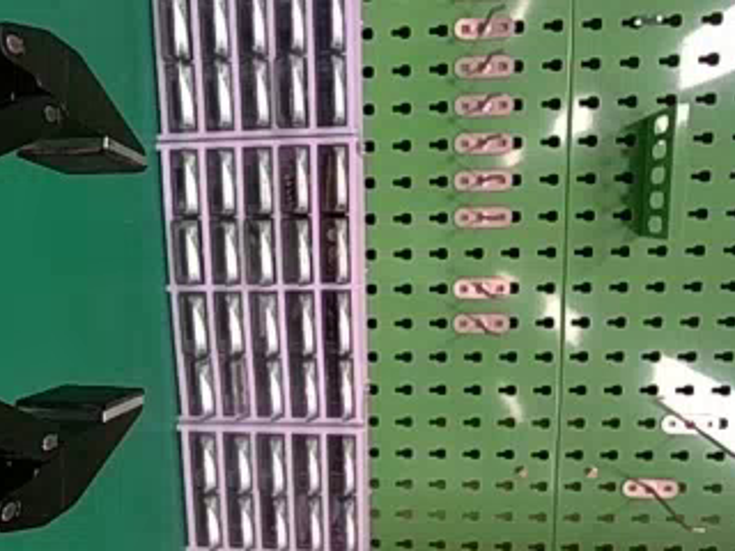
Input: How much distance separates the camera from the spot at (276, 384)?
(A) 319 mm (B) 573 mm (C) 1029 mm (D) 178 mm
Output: B
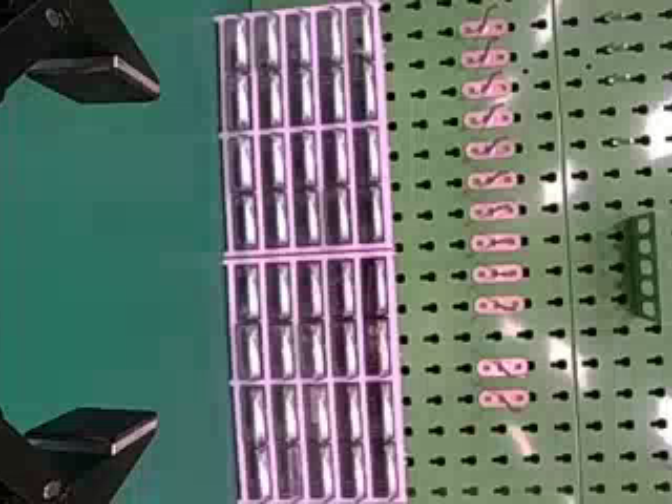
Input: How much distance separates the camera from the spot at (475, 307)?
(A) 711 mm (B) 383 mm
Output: A
